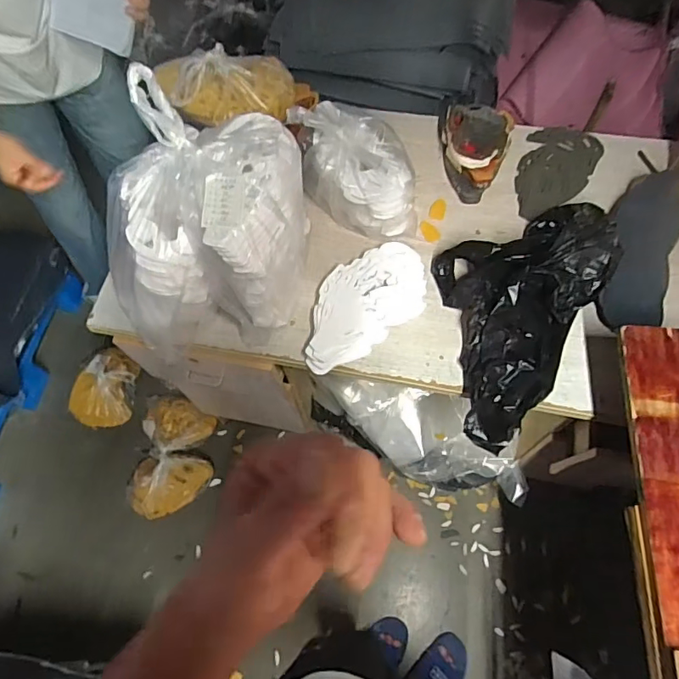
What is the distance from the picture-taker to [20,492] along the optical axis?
155.5 cm

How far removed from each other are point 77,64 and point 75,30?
0.146 m

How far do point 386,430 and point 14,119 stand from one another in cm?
113.6

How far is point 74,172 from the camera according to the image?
52.57 inches

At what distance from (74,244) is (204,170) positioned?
100.5cm

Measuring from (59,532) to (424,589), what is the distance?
3.644 feet

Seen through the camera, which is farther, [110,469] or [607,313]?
[110,469]

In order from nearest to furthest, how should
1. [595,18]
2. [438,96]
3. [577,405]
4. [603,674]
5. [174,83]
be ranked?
[577,405]
[174,83]
[603,674]
[438,96]
[595,18]

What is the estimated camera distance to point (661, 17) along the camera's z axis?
1.833m

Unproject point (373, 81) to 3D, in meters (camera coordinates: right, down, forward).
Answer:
(0.103, -0.792, 1.545)

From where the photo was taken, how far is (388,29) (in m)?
1.441

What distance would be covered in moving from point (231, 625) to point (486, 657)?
131.1 cm

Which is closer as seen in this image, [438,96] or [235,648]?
[235,648]

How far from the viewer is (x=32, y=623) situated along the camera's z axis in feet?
4.731

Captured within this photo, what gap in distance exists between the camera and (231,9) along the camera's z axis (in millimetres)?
1935

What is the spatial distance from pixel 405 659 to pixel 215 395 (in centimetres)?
83.3

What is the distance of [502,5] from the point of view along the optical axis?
1.575 metres

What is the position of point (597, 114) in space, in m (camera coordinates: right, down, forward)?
(0.499, -0.436, 0.974)

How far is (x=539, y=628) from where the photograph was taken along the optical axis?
4.466 ft

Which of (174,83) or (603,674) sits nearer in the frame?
(174,83)

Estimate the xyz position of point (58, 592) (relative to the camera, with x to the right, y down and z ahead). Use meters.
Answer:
(-0.833, 0.750, 1.493)

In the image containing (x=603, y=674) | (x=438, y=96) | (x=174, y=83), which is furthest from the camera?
(x=438, y=96)

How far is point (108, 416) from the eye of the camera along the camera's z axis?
1.582 metres
